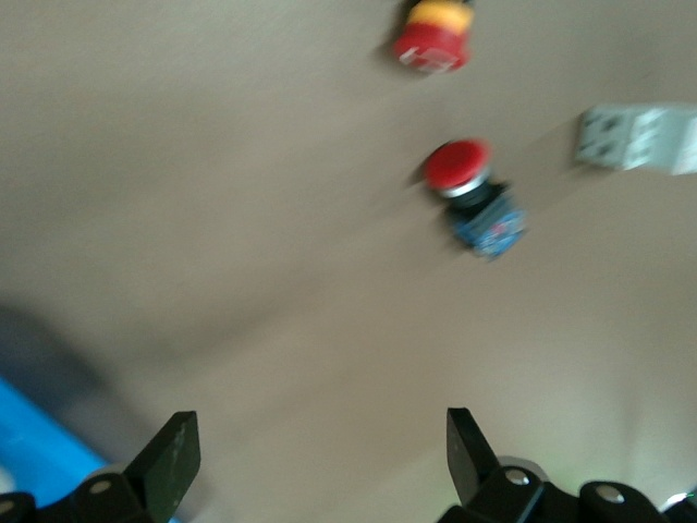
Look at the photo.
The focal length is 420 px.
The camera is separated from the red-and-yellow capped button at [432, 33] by 207 mm.
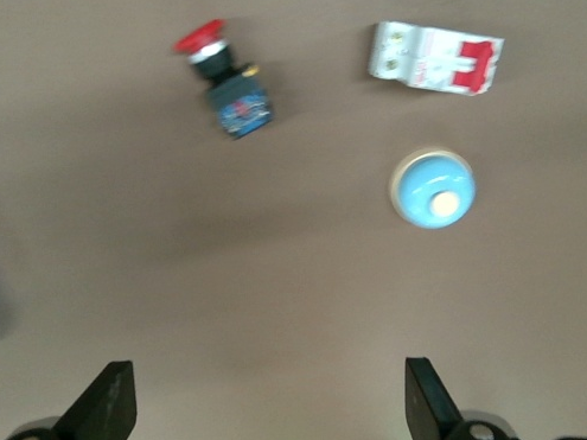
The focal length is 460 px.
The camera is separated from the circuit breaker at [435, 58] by 273 mm.
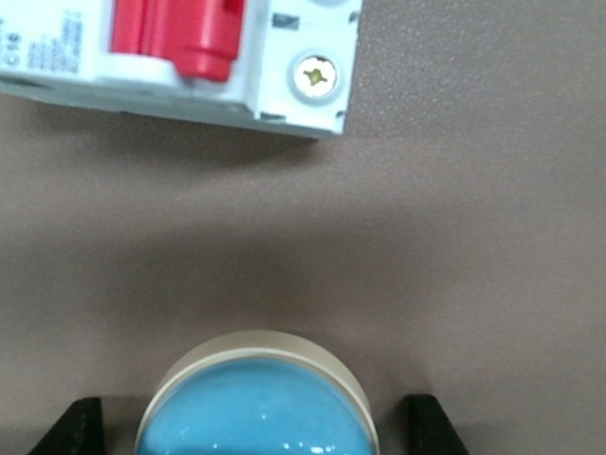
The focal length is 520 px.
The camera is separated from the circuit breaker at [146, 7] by 68 mm.
